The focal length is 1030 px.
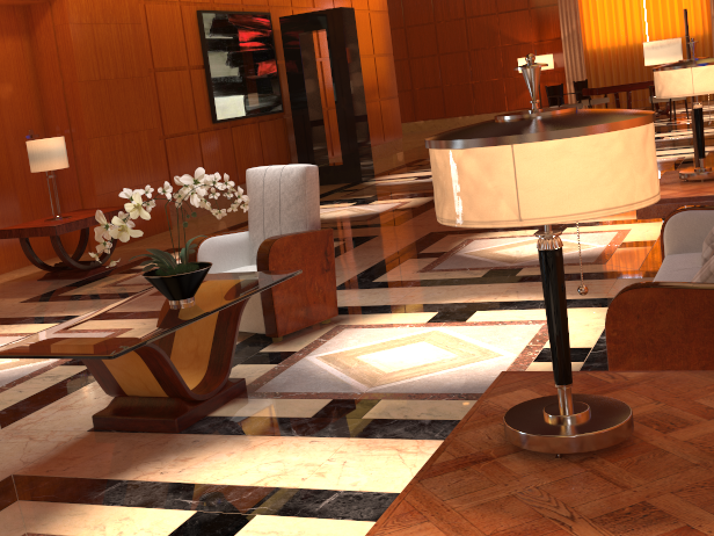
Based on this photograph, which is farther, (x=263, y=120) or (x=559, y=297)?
(x=263, y=120)

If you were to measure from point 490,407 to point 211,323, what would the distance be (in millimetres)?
2762

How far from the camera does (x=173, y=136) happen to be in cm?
1238

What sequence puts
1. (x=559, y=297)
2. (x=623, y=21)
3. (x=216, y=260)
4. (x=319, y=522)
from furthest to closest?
(x=623, y=21) → (x=216, y=260) → (x=319, y=522) → (x=559, y=297)

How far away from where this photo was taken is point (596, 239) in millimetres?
7883

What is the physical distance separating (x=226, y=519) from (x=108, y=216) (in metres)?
6.23

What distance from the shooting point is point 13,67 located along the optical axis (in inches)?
406

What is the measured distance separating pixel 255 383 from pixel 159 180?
23.1 feet

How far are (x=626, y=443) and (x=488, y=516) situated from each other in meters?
0.42

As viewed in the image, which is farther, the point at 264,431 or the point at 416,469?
the point at 264,431

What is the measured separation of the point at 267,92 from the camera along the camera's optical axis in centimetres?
1453

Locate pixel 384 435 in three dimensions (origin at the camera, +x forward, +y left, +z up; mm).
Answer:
(4152, -108, -669)

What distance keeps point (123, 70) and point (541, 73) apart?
15698 millimetres

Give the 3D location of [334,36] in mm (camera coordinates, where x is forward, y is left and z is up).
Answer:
(14456, 321, 3284)

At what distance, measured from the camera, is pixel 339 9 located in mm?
14349

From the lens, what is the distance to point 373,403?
15.0 ft

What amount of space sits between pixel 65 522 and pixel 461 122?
75.8 feet

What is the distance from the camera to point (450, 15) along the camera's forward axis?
83.6 feet

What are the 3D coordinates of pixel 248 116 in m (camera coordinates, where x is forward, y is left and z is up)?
(13.98, 1.49, 2.08)

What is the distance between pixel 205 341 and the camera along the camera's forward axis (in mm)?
4993

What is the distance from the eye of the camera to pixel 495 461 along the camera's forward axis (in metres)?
2.13

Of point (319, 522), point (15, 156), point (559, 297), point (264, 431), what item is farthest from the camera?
point (15, 156)

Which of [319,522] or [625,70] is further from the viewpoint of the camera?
[625,70]
